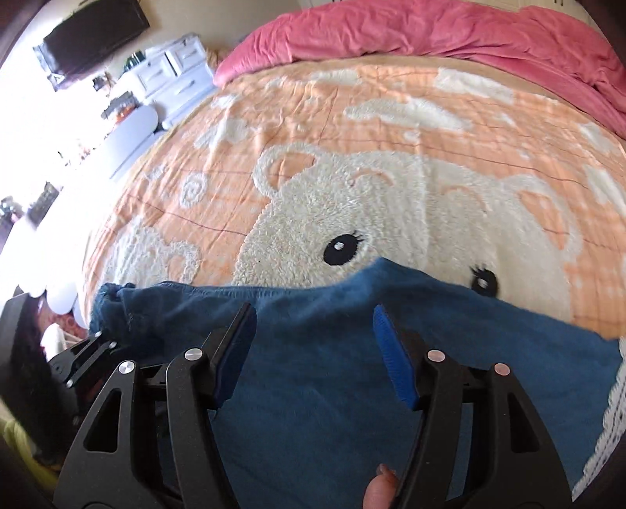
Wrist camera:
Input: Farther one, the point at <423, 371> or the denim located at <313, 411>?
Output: denim located at <313, 411>
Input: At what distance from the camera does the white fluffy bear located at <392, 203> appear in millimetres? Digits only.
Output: 200
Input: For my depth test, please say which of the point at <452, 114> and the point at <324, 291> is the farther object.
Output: point at <452, 114>
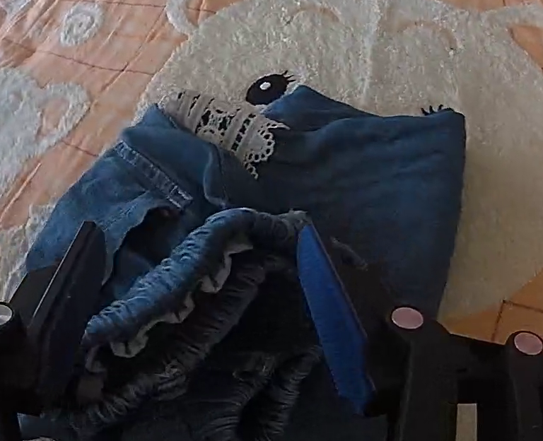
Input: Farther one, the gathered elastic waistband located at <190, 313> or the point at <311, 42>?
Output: point at <311, 42>
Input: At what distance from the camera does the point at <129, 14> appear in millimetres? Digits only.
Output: 363
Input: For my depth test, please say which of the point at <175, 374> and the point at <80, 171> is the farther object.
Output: point at <80, 171>
